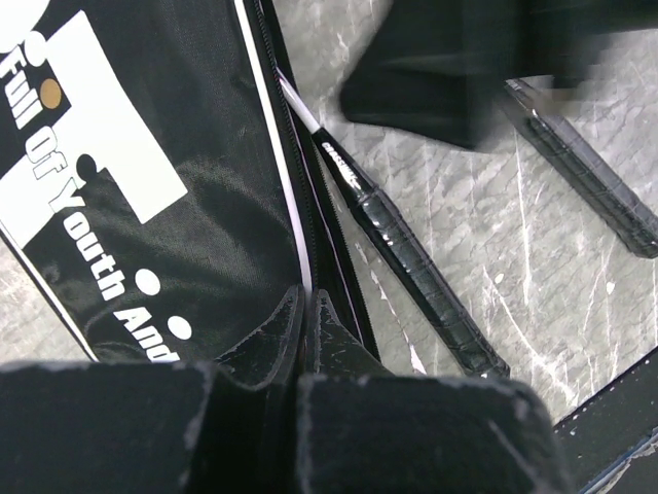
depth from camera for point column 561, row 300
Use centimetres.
About 31.4 cm.

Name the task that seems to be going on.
Handling a racket bag's zipper, probably to pack rackets

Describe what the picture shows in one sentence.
A black bag with white lettering lies on a grey marble-patterned surface beside black wrapped racket handles, with dark gripper parts in the foreground.

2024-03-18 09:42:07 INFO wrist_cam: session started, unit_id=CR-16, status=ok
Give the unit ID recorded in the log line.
CR-16

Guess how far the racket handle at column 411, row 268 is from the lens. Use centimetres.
It's roughly 25.4 cm from the lens.

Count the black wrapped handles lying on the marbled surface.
Two

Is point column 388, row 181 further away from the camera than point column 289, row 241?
yes

